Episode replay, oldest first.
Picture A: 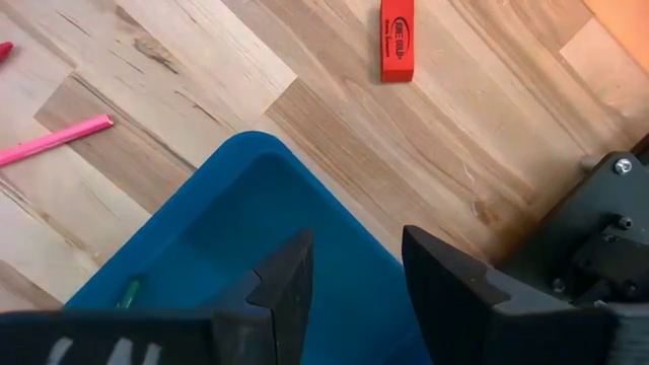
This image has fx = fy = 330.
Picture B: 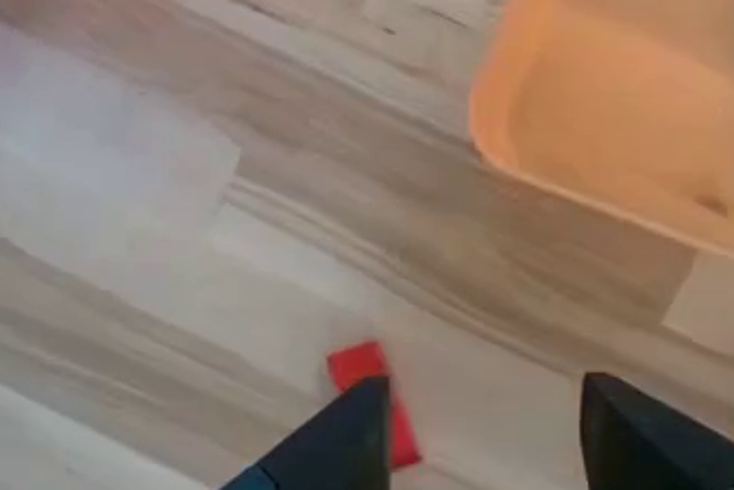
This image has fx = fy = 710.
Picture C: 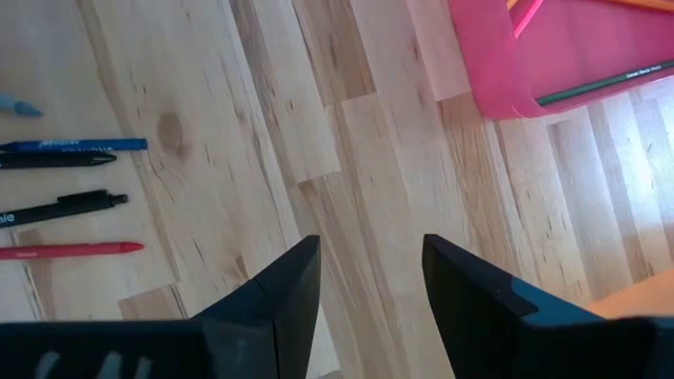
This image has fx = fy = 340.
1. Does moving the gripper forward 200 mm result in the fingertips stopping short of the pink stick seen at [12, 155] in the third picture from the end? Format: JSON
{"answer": false}
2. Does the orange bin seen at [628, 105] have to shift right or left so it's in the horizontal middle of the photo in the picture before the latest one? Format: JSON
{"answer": "left"}
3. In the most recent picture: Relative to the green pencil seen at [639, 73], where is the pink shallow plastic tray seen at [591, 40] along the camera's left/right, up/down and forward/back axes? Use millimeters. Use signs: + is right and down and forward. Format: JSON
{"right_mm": -48, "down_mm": -26, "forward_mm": -7}
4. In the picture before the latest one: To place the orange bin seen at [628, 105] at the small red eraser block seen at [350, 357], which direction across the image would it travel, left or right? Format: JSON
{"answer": "left"}
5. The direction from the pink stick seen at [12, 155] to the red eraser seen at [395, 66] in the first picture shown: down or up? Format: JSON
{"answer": "up"}
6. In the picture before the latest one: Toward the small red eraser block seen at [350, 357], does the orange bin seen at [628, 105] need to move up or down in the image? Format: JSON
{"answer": "down"}
